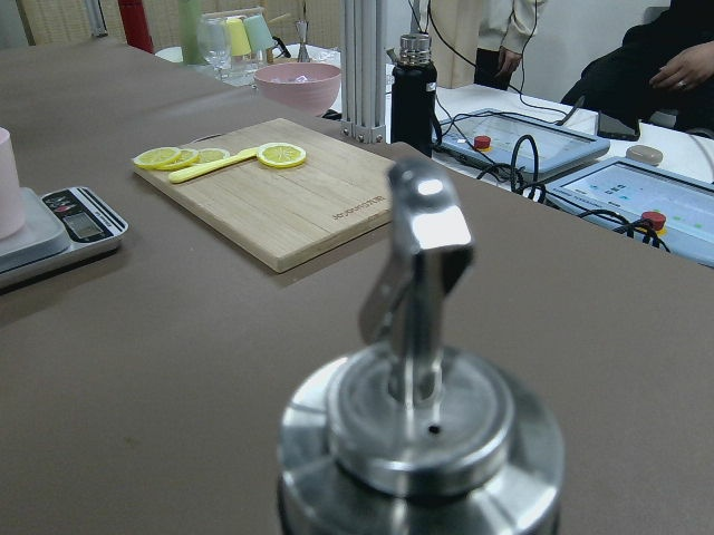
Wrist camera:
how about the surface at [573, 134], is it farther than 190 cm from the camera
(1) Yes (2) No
(2) No
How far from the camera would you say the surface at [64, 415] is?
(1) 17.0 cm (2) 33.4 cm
(2) 33.4 cm
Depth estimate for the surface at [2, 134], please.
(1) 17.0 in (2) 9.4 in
(1) 17.0 in
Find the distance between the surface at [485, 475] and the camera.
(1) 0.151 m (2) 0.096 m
(1) 0.151 m
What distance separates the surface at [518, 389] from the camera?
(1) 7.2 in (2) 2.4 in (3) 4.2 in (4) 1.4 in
(1) 7.2 in
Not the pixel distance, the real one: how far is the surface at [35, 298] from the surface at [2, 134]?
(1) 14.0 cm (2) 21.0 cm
(1) 14.0 cm
